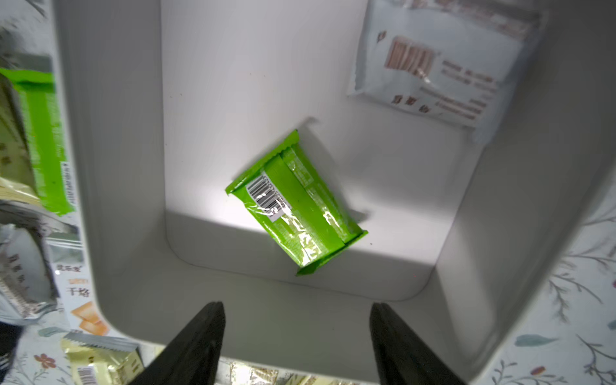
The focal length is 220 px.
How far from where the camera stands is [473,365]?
111mm

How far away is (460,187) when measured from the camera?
0.449ft

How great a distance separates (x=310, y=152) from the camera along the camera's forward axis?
0.13m

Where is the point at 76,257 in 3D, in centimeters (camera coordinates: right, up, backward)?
(-15.6, -4.1, -14.1)

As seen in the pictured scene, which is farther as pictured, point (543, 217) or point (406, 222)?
point (406, 222)

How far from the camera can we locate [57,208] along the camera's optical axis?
0.14 meters

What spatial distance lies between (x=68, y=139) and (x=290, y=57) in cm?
9.9

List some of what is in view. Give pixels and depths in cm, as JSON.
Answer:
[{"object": "white packet", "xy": [443, 62], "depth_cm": 10.2}, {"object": "grey box", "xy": [125, 167], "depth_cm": 10.3}, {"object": "green packet", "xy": [296, 204], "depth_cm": 12.6}]

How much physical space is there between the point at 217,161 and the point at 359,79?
9.1cm

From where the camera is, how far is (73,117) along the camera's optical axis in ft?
0.24

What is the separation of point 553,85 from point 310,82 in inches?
4.15

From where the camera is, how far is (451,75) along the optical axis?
104mm

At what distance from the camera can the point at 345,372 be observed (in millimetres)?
109

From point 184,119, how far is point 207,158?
2.4cm

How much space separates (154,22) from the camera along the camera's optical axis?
0.10 meters

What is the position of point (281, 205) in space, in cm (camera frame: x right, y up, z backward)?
(-1.6, -0.7, -12.6)

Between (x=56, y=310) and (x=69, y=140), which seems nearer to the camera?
(x=69, y=140)

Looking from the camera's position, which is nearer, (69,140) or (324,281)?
(69,140)
